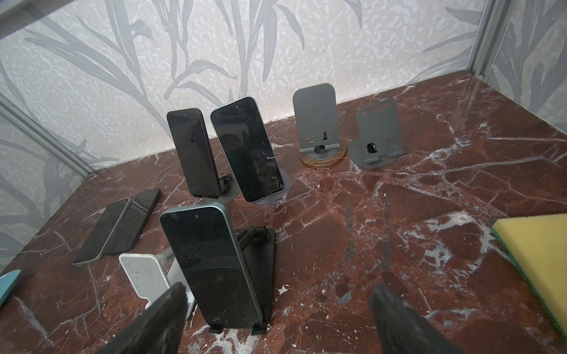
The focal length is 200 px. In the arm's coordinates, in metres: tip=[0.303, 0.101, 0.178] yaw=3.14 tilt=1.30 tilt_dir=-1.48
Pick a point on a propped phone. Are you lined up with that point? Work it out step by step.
Propped phone: pixel (211, 267)
Spot straight below the gripper: (327, 351)
Error right in the image ≈ -0.091 m
Error up in the image ≈ 0.056 m
Image right, in the arm's axes = (cos(yaw), sin(yaw)) = (cos(3.14), sin(3.14)) = (-1.000, 0.002)
Image up, in the arm's axes = (-sin(yaw), cos(yaw)) = (-0.002, -1.000)
Move = error right · image right + error up · image up = -0.091 · (-1.000, 0.002) + 0.056 · (-0.002, -1.000) = (0.091, -0.056) m
Goal = tip + move = (0.303, 0.101) + (0.091, -0.056) = (0.394, 0.045) m
Distance to move = √(0.091² + (-0.056)²) = 0.107 m
Lined up (within 0.02 m)? 0.107 ≥ 0.02, so no
